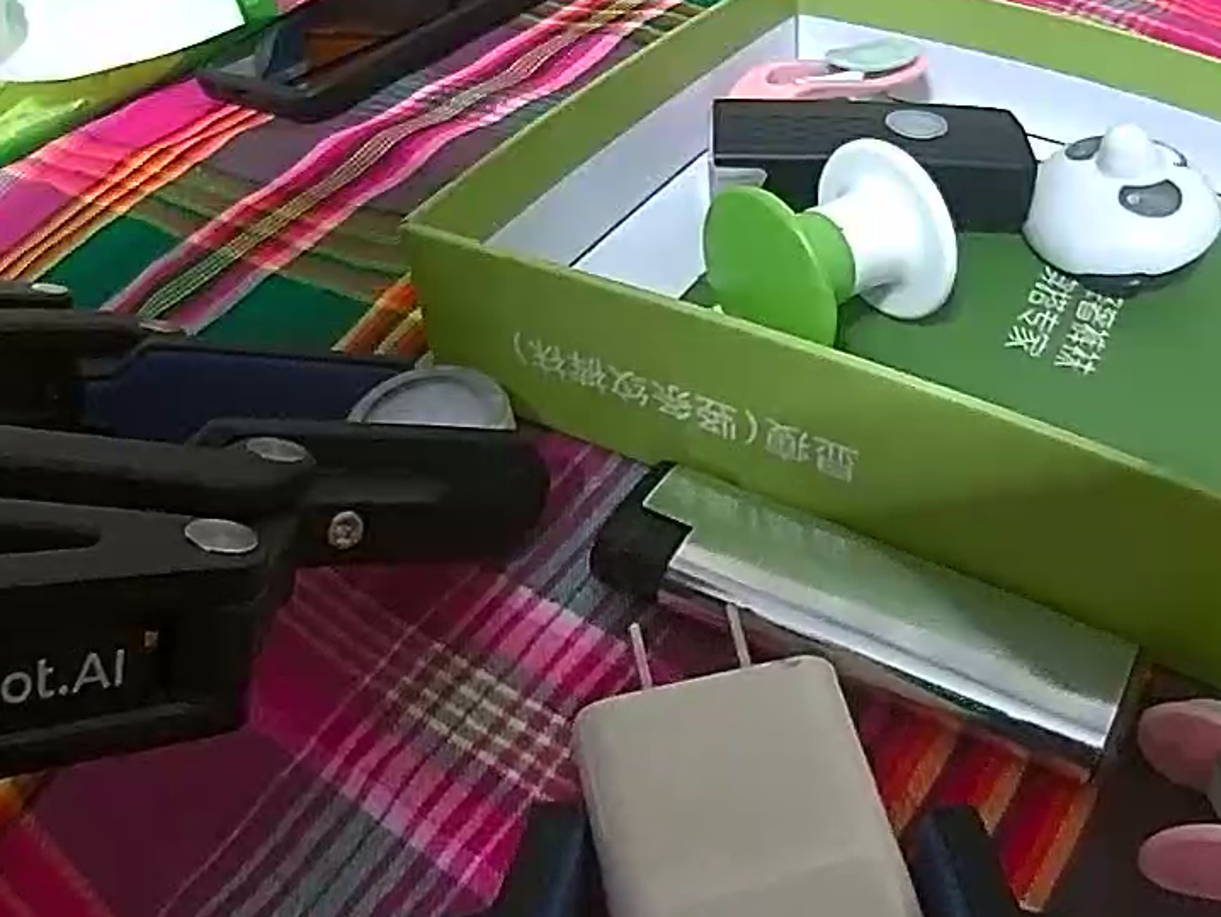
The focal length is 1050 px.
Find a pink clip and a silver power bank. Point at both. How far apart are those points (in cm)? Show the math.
Pink clip: at (1209, 747), depth ≈ 12.1 cm
Silver power bank: at (1029, 677), depth ≈ 13.1 cm
Gap across the image ≈ 2.3 cm
Depth gap = 13.1 - 12.1 = 1.0 cm
Total distance = sqrt(gap across the image^2 + depth gap^2) = sqrt(2.3^2 + 1.0^2) = 2.5 cm
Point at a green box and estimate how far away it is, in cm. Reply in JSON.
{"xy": [1002, 494], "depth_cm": 13.0}
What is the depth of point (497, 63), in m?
0.275
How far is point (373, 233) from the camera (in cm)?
21.7
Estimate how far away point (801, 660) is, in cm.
12.5
